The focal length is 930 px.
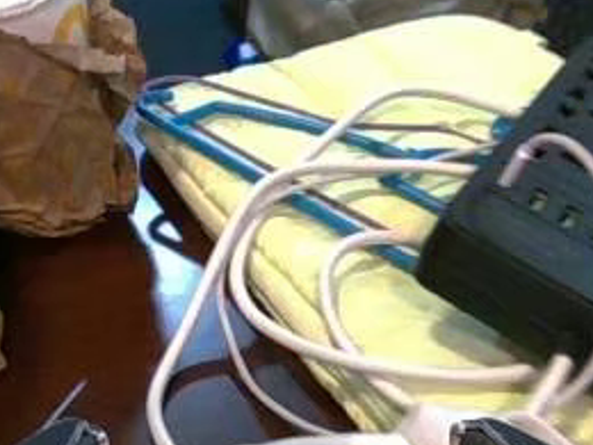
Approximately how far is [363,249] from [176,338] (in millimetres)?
90

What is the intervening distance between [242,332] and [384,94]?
0.501 ft

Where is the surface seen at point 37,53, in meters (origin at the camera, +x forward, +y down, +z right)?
(0.402, -0.072, -0.111)

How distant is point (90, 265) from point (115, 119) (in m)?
0.07

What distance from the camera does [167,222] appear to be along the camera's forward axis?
0.47 meters

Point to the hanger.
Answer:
[242, 158]

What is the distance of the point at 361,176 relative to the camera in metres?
0.44

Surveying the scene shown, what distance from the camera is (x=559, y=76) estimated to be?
42.6cm

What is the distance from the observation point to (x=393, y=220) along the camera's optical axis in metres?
0.42

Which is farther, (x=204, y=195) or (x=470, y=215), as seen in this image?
(x=204, y=195)

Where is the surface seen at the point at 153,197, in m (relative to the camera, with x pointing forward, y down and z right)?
(0.493, -0.013, -0.076)

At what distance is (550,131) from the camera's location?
389mm

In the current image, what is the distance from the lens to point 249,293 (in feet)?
1.36

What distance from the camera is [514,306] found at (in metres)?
0.32

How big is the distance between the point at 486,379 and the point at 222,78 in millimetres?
276

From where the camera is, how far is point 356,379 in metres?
0.35

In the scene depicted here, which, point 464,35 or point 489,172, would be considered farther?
point 464,35
